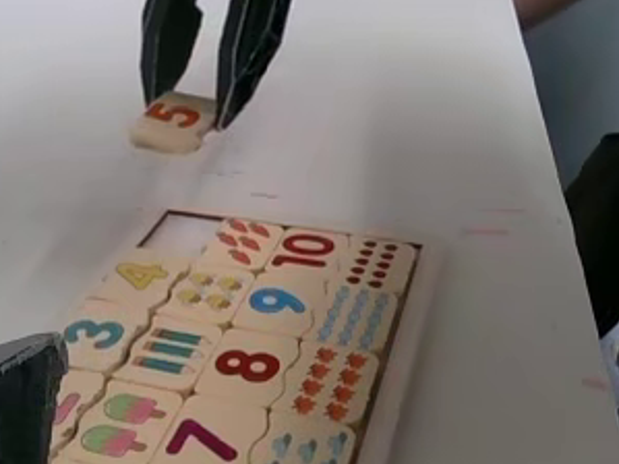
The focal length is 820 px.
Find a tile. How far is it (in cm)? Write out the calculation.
Location: (174, 121)
Edge pixels: (139, 117), (213, 129)
Size in the image = sqrt((213 - 139)**2 + (129 - 117)**2) = 75 px
Actual size ~ 3.2 cm
Depth = focal length * actual size / size in the image = 820 * 3.2 / 75 = 35.0 cm
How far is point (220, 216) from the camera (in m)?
0.361
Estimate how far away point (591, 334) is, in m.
0.289
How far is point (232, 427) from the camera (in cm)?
24.7
